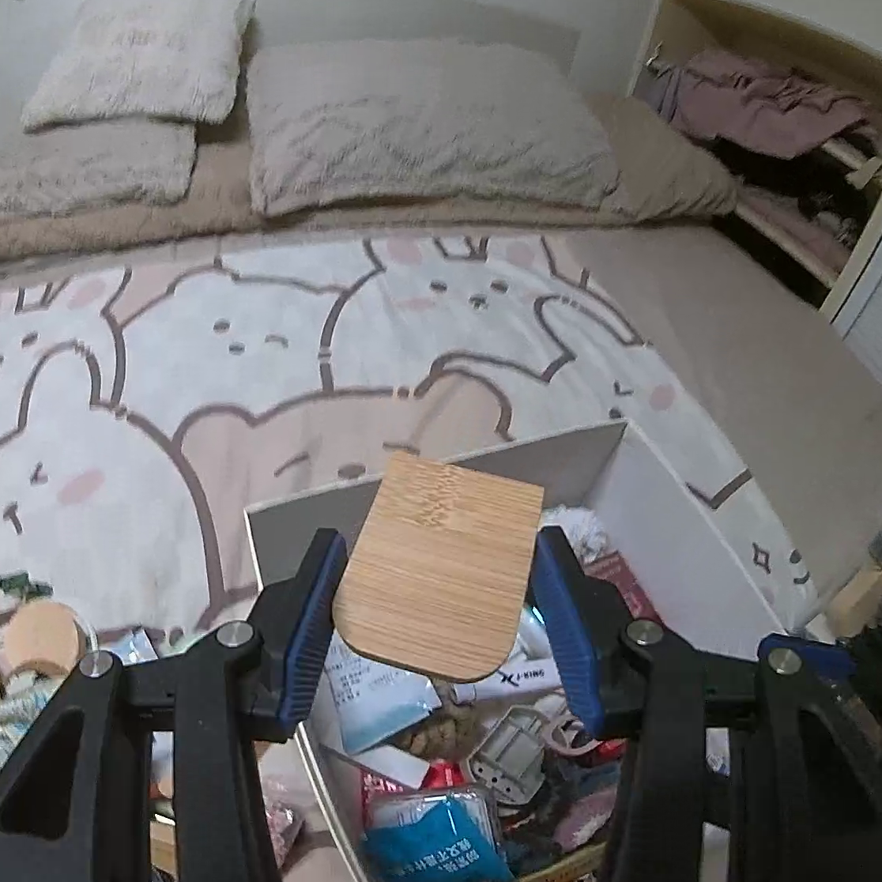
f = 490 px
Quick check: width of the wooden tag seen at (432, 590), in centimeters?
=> 4.2 cm
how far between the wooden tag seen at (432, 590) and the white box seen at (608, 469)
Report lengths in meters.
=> 0.281 m
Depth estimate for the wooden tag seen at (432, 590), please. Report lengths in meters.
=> 0.108 m
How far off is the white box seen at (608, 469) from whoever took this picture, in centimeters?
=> 35.5 cm
